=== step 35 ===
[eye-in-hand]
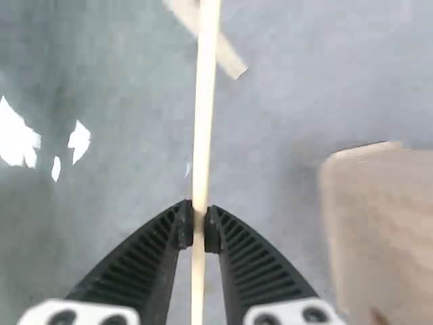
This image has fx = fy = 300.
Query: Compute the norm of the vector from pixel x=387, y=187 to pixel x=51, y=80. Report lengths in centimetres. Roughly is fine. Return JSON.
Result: {"value_cm": 23}
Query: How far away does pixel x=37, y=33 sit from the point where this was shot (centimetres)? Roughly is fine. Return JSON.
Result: {"value_cm": 22}
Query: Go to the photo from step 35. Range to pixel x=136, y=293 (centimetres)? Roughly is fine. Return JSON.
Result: {"value_cm": 8}
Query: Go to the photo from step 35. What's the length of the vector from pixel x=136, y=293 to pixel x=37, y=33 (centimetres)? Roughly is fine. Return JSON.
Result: {"value_cm": 22}
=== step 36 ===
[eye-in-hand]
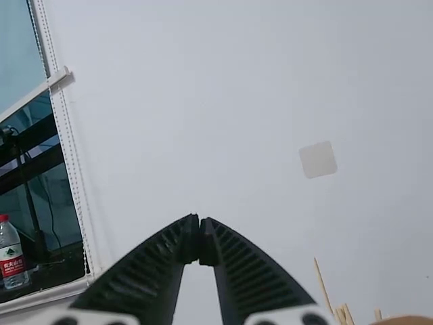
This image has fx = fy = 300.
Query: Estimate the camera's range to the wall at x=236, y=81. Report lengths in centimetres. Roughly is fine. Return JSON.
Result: {"value_cm": 60}
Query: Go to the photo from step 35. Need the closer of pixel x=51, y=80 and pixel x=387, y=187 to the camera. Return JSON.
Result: {"value": "pixel x=387, y=187"}
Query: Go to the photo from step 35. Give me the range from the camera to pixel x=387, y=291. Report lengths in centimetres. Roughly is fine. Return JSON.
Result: {"value_cm": 18}
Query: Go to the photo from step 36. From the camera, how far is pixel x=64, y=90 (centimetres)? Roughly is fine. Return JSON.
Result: {"value_cm": 80}
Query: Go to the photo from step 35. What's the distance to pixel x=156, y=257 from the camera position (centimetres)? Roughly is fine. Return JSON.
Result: {"value_cm": 10}
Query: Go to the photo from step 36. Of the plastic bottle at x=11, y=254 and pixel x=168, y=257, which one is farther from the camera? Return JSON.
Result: {"value": "plastic bottle at x=11, y=254"}
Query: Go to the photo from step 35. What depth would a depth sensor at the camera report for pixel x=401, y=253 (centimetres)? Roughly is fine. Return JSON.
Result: {"value_cm": 16}
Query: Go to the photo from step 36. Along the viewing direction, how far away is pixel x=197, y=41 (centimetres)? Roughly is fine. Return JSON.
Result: {"value_cm": 64}
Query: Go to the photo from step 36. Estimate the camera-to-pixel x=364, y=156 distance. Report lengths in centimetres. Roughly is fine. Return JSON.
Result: {"value_cm": 51}
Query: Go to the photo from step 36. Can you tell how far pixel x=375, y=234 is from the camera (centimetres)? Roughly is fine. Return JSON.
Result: {"value_cm": 51}
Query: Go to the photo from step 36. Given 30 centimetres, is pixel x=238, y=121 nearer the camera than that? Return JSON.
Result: {"value": false}
